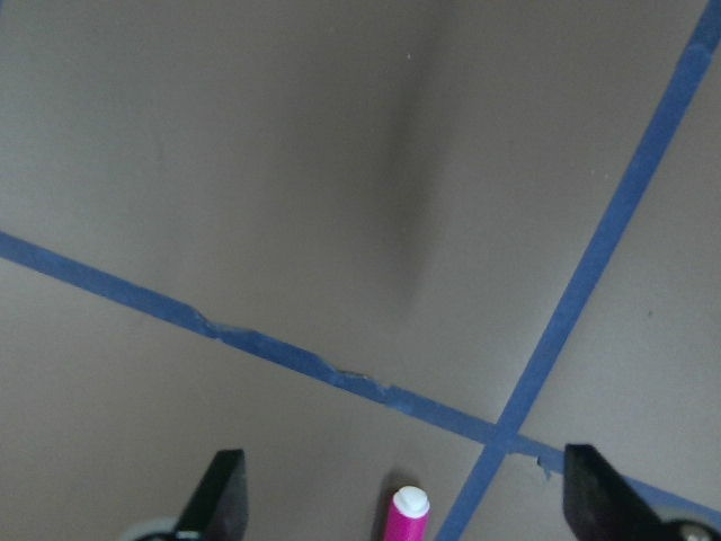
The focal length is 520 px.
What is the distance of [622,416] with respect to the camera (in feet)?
0.672

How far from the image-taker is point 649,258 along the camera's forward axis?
7.45 inches

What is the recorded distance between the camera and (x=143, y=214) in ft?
0.625

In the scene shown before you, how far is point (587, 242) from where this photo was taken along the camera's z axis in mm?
189

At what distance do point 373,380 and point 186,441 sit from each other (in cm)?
8.2

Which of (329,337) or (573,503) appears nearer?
(573,503)

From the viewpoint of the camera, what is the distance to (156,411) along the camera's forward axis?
21.0cm

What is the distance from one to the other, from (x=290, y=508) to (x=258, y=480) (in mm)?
19

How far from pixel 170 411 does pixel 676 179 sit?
0.210 metres

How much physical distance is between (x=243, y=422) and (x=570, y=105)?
171 mm

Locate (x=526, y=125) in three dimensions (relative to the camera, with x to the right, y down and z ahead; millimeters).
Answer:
(55, -49, 179)

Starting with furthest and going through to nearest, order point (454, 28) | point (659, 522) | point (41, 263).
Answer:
1. point (41, 263)
2. point (454, 28)
3. point (659, 522)

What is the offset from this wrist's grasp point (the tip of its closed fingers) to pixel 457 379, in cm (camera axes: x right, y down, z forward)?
(2.5, -1.6, 4.3)

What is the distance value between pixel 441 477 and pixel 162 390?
4.65 inches

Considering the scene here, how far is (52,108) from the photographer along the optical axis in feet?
0.597

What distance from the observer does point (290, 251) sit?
0.192 m

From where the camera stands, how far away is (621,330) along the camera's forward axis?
196mm

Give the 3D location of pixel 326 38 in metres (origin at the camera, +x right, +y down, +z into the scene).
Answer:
(-0.014, -0.076, 0.174)

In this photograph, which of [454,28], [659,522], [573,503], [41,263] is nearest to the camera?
[659,522]

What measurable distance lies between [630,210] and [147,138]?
17.3cm

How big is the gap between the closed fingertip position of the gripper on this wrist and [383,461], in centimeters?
5.7

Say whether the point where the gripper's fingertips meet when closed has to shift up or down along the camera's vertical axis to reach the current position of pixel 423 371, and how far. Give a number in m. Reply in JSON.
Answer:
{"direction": "up", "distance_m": 0.019}

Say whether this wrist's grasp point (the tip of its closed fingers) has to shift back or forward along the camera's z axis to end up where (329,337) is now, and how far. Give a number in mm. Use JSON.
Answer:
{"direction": "forward", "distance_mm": 41}

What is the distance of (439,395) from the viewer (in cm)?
20.5

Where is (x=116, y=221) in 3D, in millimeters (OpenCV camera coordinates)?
(-92, -17, 191)

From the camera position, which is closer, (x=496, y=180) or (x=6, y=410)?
(x=496, y=180)

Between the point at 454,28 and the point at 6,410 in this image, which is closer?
the point at 454,28
